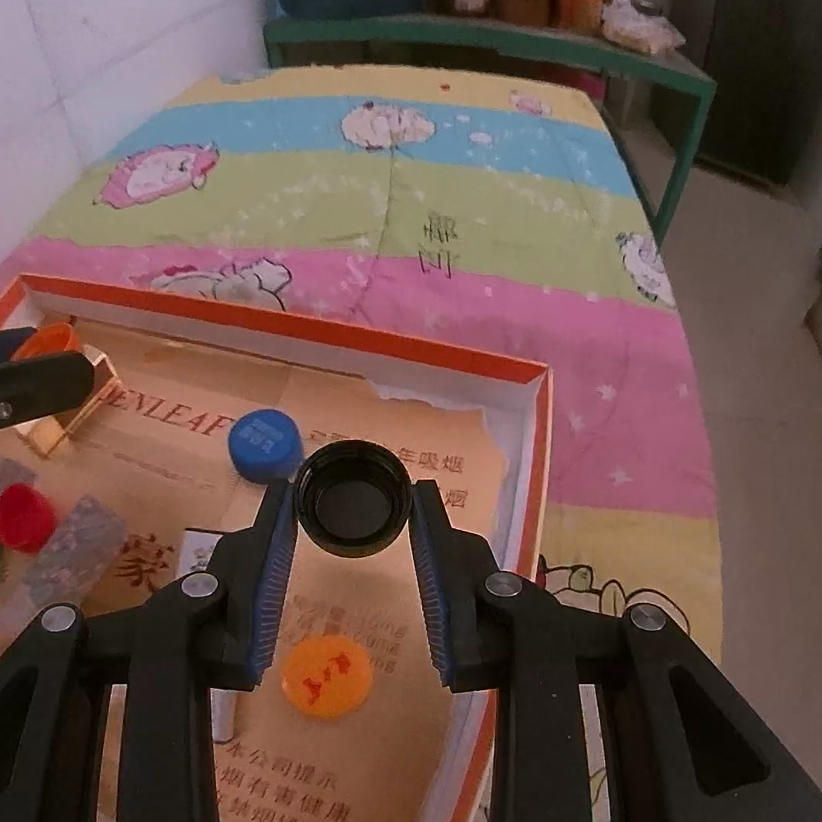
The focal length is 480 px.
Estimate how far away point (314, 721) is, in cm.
13.1
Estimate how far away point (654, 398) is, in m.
0.204
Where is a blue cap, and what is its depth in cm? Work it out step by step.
Position in the image: (263, 441)
Opposite edges: (230, 453), (300, 438)
Apparent span = √((300 − 230)² + (453 − 438)²) = 72 px
Actual span ≈ 2.9 cm
Distance from the camera = focal length × actual span ÷ apparent span = 480 × 2.9 ÷ 72 = 19.3 cm
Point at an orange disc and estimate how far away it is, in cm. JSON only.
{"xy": [328, 672], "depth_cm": 13.1}
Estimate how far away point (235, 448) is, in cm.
18.3
